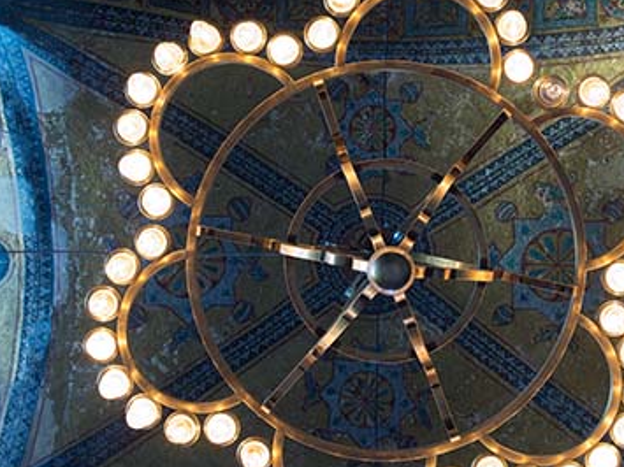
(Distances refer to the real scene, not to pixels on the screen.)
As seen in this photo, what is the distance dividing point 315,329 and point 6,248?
11.7 ft

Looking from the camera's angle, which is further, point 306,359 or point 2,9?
point 2,9

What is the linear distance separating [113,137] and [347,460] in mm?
3510

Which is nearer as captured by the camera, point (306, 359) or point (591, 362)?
point (306, 359)

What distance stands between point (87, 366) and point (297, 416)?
1940mm

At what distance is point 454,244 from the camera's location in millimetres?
7105

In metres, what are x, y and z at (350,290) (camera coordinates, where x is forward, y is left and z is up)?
(3.80, -0.19, -0.28)

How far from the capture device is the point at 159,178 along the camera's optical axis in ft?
12.7

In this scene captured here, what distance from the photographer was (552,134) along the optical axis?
6551 millimetres

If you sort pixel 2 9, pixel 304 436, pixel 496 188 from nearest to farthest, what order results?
1. pixel 304 436
2. pixel 2 9
3. pixel 496 188

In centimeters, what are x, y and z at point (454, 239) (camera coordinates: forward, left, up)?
(708, -133, -6)

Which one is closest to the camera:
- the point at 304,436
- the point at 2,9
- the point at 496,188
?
the point at 304,436

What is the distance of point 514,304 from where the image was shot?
6931 millimetres

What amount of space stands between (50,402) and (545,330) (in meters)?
4.38

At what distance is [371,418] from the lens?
7245mm

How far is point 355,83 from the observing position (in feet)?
23.0

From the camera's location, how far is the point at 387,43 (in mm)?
6771

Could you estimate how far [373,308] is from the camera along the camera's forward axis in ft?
23.3

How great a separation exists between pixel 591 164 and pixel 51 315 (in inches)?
189

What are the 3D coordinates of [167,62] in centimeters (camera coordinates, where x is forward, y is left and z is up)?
(372, 68, 81)

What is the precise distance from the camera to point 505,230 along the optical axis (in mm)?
6922

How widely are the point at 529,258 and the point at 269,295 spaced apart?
242cm

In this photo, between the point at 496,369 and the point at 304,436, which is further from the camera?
the point at 496,369
